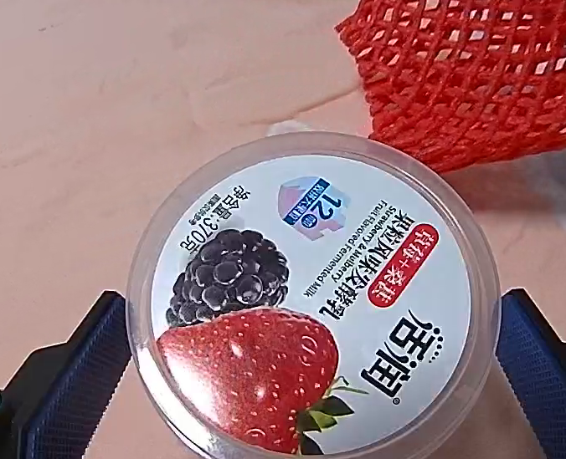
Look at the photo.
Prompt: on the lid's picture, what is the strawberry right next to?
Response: the strawberry is next to a dark, bumpy berry.

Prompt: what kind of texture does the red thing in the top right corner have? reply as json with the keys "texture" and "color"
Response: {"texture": "open mesh netting", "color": "red"}

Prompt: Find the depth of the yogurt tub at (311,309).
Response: 113 mm

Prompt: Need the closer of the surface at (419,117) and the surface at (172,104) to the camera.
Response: the surface at (419,117)

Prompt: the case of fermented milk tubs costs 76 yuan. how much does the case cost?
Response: 76 yuan

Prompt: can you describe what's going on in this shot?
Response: a round tub with a printed lid sits between two dark gripper fingers on a pale pinkish surface. the lid has a strawberry and a dark berry on it along with chinese and english text. a piece of red foam netting lies in the upper right corner.

